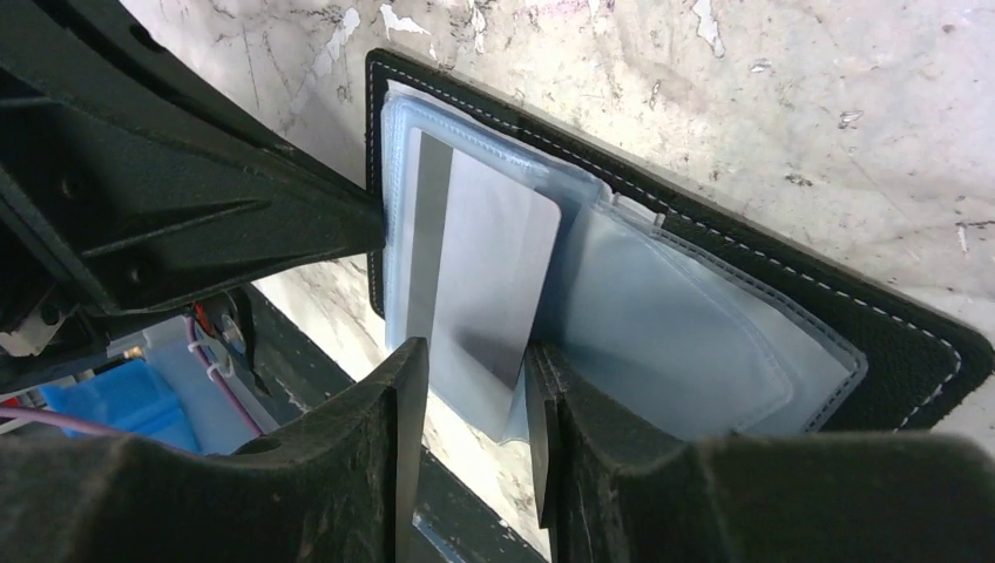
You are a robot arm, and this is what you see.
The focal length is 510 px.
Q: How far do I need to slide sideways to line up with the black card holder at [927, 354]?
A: 80 mm right
